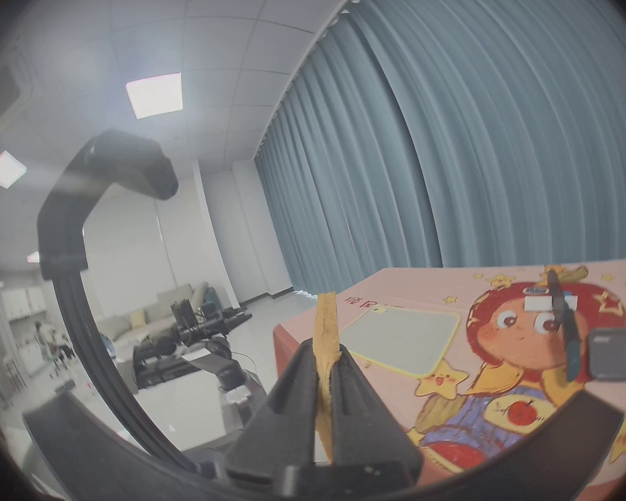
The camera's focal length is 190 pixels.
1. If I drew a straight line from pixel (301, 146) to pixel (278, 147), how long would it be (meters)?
0.67 m
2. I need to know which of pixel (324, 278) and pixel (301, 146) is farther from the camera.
pixel (324, 278)
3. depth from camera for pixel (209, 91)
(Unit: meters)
1.53 m
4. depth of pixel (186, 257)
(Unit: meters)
3.17 m
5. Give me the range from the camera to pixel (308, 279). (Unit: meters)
2.92 m
